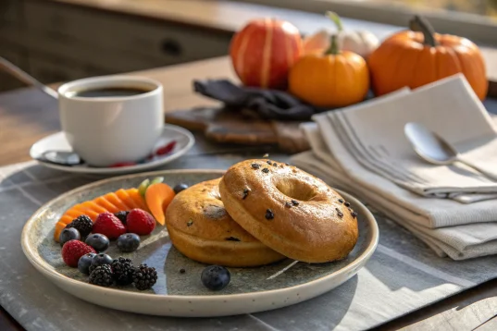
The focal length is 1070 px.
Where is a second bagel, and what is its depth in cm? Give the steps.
Pixel: (212, 230)
Edges: (171, 202), (267, 263)
Size in pixels = √((267 − 171)² + (263 − 202)²) = 114 px
Actual size ≈ 8.4 cm
Depth = focal length × actual size ÷ size in pixels = 1070 × 8.4 ÷ 114 = 78.8 cm
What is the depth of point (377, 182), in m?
0.922
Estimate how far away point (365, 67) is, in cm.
115.6
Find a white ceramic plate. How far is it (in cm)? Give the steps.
Pixel: (171, 262)
Edges: (24, 248), (352, 275)
Size in pixels = √((352 − 24)² + (275 − 248)²) = 329 px
Actual size ≈ 23.4 cm
Depth = focal length × actual size ÷ size in pixels = 1070 × 23.4 ÷ 329 = 76.1 cm
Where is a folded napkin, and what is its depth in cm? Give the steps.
Pixel: (256, 100)
Edges: (193, 84), (323, 110)
Size in pixels = √((323 − 193)² + (110 − 84)²) = 133 px
Actual size ≈ 14.2 cm
Depth = focal length × actual size ÷ size in pixels = 1070 × 14.2 ÷ 133 = 114.2 cm
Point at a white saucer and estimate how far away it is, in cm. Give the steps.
Pixel: (150, 165)
Edges: (31, 157), (192, 144)
Size in pixels = √((192 − 31)² + (157 − 144)²) = 162 px
Actual size ≈ 15.9 cm
Depth = focal length × actual size ÷ size in pixels = 1070 × 15.9 ÷ 162 = 105.0 cm
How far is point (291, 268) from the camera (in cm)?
78.1
